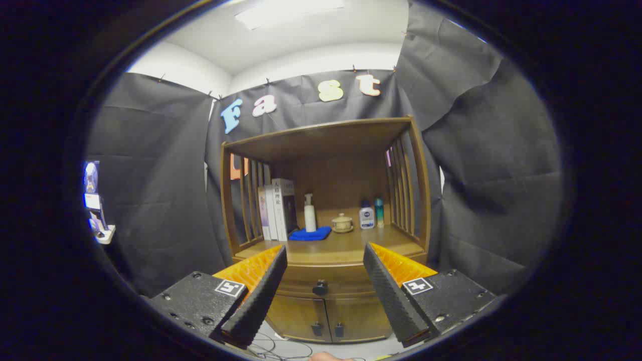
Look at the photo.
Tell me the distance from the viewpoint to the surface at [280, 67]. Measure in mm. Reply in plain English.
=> The surface at [280, 67] has a depth from the camera of 1363 mm.
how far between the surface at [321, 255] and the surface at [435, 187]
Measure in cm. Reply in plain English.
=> The surface at [321, 255] and the surface at [435, 187] are 90.7 cm apart.
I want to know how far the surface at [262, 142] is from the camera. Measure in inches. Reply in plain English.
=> Measured from the camera, the surface at [262, 142] is 17.4 in away.
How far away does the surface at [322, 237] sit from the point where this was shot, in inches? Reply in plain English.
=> The surface at [322, 237] has a depth from the camera of 21.8 in.
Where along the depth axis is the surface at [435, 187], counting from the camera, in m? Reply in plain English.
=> Seen from the camera, the surface at [435, 187] lies at a depth of 0.892 m.
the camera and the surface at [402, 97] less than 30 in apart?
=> no
